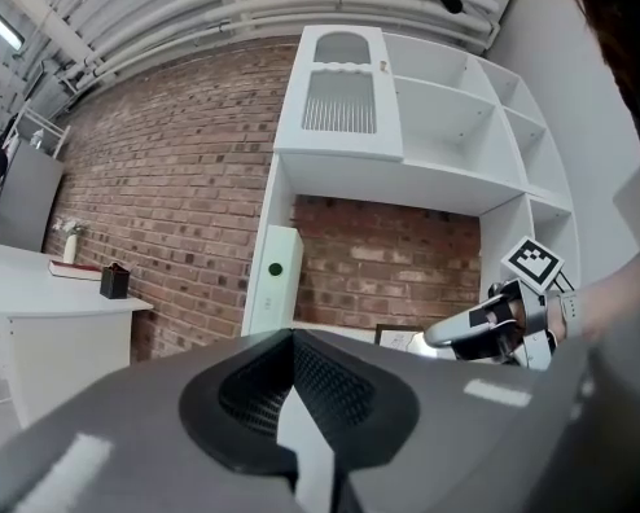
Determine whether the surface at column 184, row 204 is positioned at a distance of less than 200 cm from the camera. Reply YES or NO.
YES

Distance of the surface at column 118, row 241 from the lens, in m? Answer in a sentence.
The z-distance from the camera to the surface at column 118, row 241 is 0.720 m.

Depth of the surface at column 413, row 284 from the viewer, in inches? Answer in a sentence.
Measured from the camera, the surface at column 413, row 284 is 27.0 in away.

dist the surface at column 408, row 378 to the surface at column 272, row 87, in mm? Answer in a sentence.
As the crow flies, the surface at column 408, row 378 to the surface at column 272, row 87 is 1213 mm.

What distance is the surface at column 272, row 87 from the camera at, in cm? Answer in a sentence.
Looking through the camera, the surface at column 272, row 87 is about 78.9 cm away.

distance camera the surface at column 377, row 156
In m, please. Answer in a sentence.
The distance between the lens and the surface at column 377, row 156 is 0.398 m.

